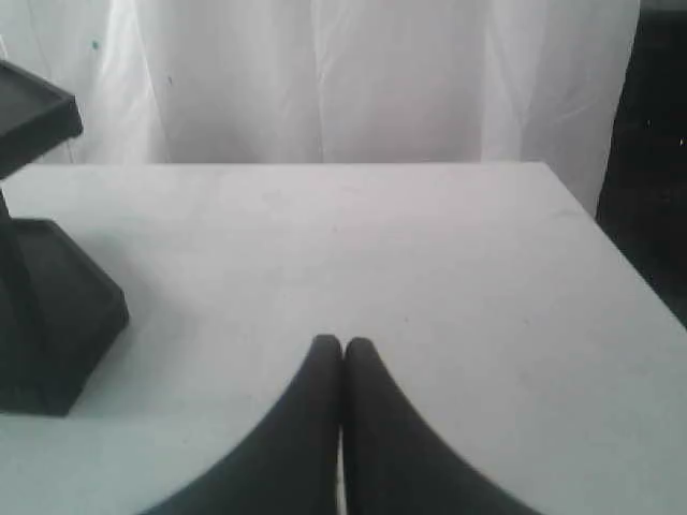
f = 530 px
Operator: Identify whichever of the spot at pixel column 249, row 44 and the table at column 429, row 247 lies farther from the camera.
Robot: spot at pixel column 249, row 44
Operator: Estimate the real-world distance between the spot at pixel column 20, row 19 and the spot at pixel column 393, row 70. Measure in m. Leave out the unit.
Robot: 0.459
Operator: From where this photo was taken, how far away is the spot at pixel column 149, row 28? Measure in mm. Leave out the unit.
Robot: 666
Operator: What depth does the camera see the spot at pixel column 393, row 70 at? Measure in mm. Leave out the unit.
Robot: 674
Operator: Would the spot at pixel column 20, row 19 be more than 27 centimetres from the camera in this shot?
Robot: Yes.
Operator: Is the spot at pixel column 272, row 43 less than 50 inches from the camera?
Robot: Yes.
